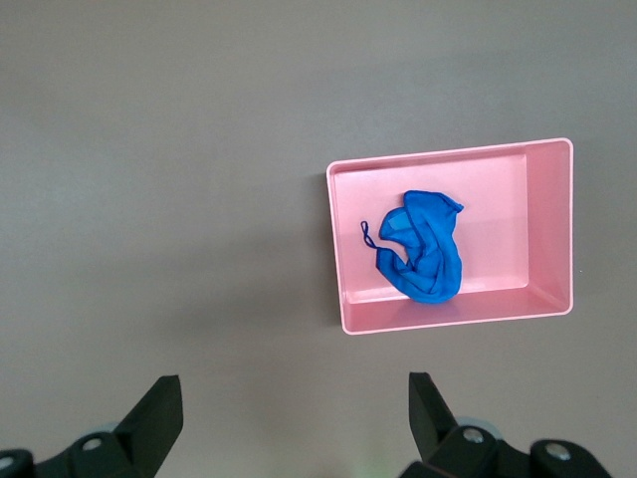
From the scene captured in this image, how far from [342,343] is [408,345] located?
112 mm

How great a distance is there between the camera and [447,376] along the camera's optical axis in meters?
0.661

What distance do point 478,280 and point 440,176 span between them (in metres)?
0.181

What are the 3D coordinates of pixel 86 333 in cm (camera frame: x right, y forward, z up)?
(-40.9, 66.5, -16.1)

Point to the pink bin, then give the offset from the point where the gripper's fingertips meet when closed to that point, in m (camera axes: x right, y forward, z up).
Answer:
[548,218], offset (0.344, 0.394, 0.092)

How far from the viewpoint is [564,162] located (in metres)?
0.509

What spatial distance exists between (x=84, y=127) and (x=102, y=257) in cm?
21.0

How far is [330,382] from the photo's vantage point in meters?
0.669

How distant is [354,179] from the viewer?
608 millimetres

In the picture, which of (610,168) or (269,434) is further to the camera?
(269,434)

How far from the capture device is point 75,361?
0.675 m

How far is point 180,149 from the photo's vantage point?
609 mm

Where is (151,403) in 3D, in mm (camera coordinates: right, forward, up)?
(-56, 126, -54)

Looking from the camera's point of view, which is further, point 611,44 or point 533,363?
point 533,363

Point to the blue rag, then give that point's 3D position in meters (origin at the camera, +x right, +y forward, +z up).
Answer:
(429,255), at (0.168, 0.594, -0.023)

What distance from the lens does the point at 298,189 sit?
0.615 metres

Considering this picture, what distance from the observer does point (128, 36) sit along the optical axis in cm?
58.2

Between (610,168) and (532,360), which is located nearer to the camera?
(610,168)

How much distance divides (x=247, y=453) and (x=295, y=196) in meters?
0.474
